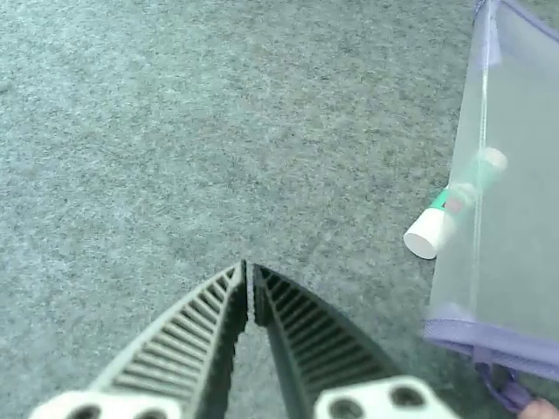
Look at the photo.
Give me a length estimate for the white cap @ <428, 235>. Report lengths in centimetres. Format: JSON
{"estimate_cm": 2.8}
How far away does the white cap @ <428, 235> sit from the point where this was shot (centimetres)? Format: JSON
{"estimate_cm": 20.9}
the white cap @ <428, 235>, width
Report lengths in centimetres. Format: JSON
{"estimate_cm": 2.0}
